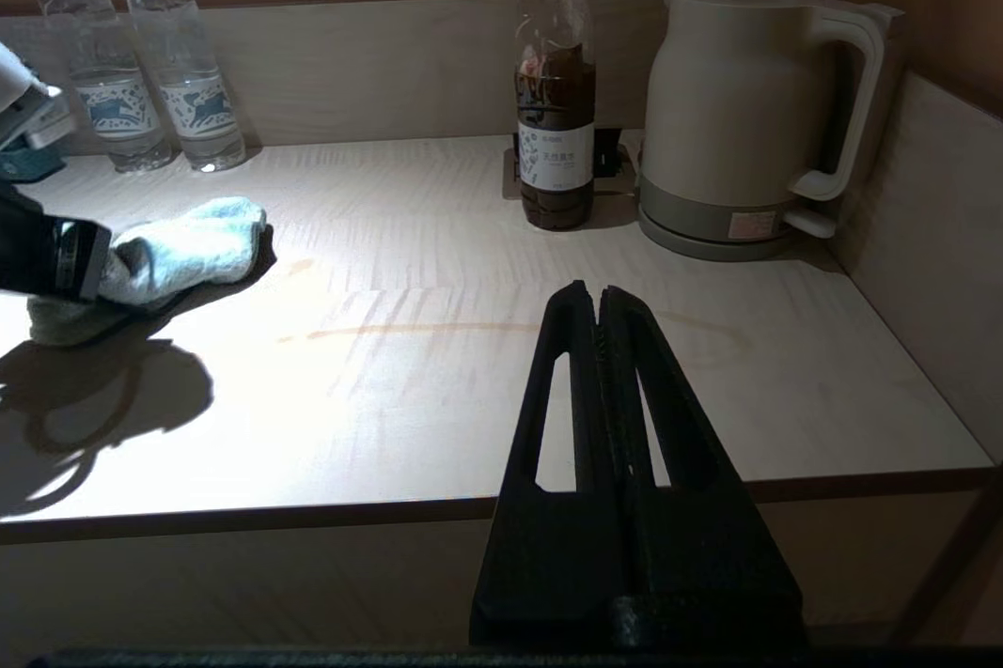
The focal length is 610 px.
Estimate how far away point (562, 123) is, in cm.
49.0
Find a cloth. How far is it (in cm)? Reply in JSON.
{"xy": [177, 253], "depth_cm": 45.9}
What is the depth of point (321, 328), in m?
0.446
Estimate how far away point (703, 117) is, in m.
0.444
